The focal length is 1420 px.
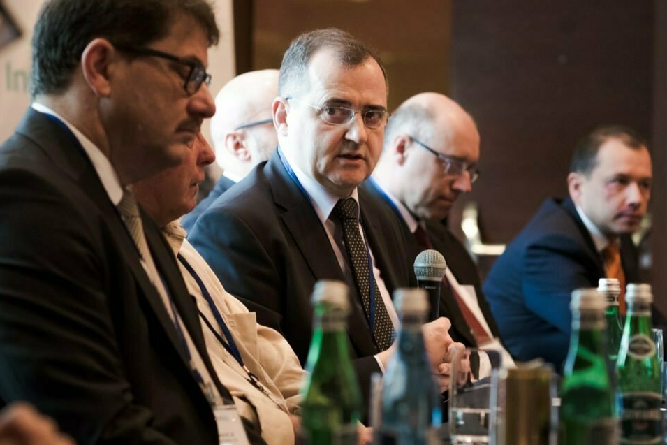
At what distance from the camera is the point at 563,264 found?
15.0 feet

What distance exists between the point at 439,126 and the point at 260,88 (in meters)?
1.00

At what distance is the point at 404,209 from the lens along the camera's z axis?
15.3 feet

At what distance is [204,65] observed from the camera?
7.20 feet

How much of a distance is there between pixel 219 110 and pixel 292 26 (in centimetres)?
782

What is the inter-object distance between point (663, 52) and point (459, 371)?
394 centimetres

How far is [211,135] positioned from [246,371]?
1766mm

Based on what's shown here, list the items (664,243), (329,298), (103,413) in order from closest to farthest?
(329,298) → (103,413) → (664,243)

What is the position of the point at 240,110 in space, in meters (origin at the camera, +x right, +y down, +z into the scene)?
(-0.25, -0.31, 3.90)

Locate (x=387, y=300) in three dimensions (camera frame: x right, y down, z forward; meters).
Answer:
(0.13, 0.19, 3.44)

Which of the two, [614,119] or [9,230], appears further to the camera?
[614,119]

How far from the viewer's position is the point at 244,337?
8.81 feet

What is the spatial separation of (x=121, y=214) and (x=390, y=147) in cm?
256

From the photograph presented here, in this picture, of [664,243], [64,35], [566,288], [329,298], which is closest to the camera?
[329,298]

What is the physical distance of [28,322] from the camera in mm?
1818

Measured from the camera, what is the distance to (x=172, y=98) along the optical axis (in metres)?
2.18

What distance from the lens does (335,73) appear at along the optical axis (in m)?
3.46

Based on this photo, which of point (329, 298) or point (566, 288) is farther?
point (566, 288)

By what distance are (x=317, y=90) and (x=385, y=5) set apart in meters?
7.63

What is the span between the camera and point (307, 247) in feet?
10.4

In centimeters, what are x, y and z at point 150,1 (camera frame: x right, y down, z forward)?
(-28, -34, 216)

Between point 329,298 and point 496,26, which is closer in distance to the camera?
point 329,298

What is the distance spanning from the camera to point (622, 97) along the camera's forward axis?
6072 mm
